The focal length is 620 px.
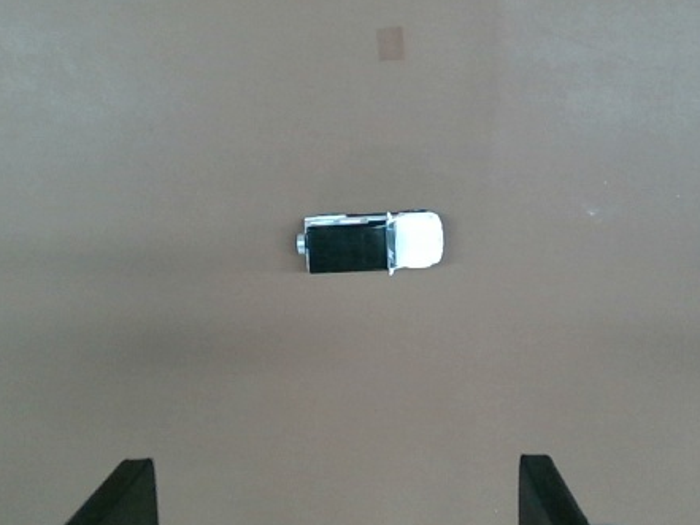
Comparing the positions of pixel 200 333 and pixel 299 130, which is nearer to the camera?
pixel 299 130

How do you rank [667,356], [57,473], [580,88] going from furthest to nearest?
[57,473]
[667,356]
[580,88]

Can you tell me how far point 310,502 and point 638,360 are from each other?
358 millimetres

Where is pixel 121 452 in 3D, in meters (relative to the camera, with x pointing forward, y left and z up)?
(0.635, 0.229, -0.191)

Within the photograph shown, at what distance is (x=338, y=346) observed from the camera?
1.989ft

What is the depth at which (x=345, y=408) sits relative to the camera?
0.617 m

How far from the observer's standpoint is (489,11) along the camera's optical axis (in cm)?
53.8

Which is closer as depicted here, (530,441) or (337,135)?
(337,135)

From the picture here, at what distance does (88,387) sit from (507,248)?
0.433 meters

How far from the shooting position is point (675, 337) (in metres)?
0.586

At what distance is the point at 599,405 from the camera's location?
1.978ft

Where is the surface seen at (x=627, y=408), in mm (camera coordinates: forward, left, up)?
(602, -276, -145)

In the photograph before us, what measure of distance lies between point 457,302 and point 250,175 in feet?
0.759

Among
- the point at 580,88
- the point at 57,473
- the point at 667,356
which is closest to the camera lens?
the point at 580,88

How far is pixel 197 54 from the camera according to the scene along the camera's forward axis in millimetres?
557

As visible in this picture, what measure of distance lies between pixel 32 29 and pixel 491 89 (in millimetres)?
420

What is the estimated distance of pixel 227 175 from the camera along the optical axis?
57.9cm

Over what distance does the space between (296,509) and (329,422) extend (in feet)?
0.330

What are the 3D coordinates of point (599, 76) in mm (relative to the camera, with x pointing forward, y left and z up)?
(545, -228, 170)

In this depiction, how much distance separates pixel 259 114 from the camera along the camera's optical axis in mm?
566

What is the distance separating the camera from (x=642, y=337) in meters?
0.588

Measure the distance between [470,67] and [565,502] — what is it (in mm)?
487

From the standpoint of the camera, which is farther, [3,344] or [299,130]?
[3,344]
